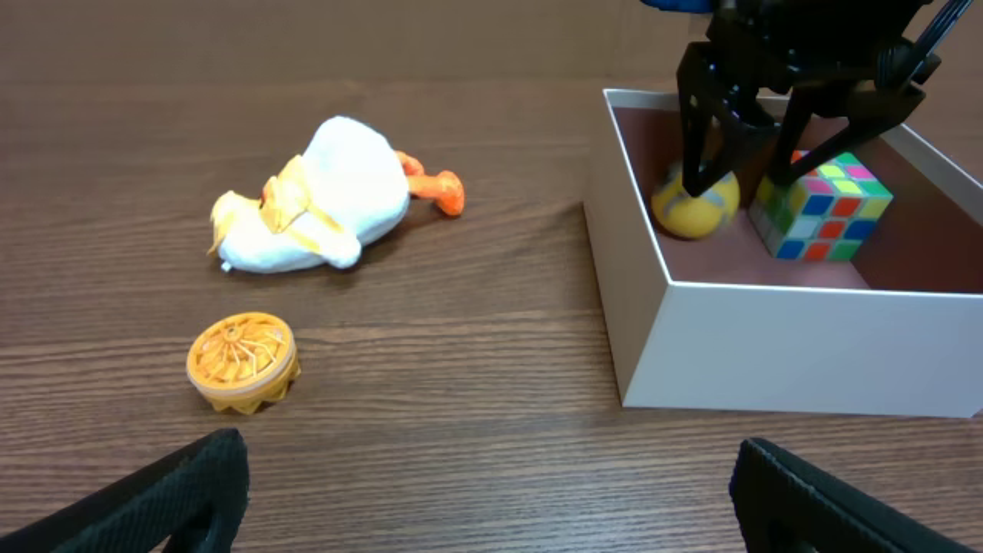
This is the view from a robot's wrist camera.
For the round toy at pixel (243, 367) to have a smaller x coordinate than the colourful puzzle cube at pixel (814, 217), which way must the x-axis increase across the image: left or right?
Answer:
Right.
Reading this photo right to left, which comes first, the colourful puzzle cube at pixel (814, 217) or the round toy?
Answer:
The colourful puzzle cube.
